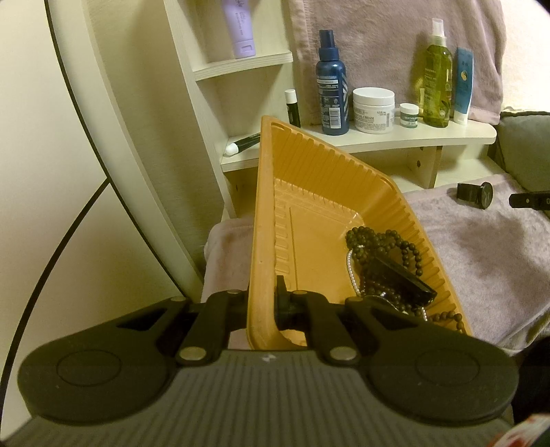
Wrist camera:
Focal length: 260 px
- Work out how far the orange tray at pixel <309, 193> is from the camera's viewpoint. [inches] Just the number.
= 12.3
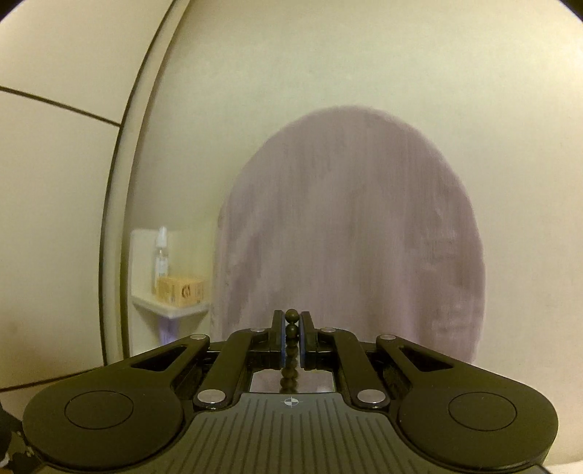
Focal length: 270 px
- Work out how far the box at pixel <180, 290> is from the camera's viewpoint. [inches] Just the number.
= 16.4
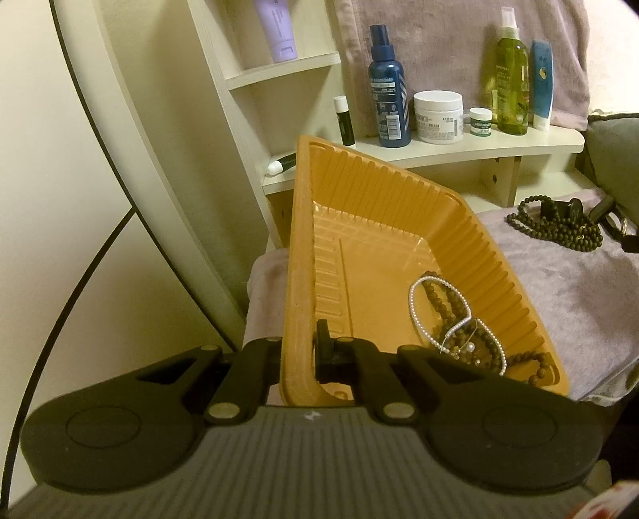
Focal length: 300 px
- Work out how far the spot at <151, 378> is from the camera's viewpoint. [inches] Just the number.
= 2.6
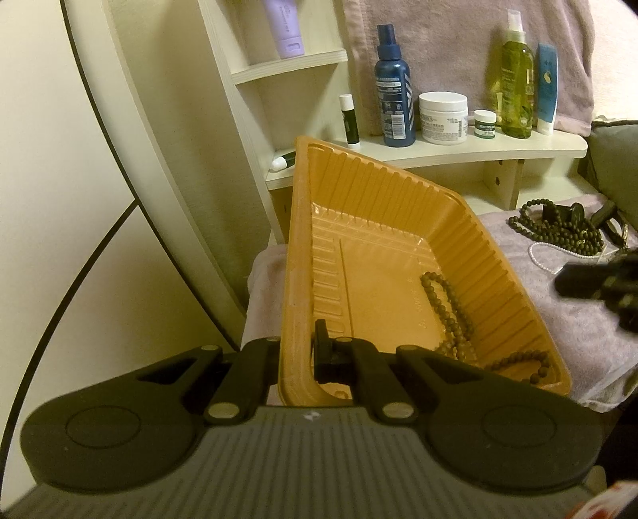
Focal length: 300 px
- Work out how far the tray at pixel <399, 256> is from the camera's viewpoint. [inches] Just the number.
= 11.2
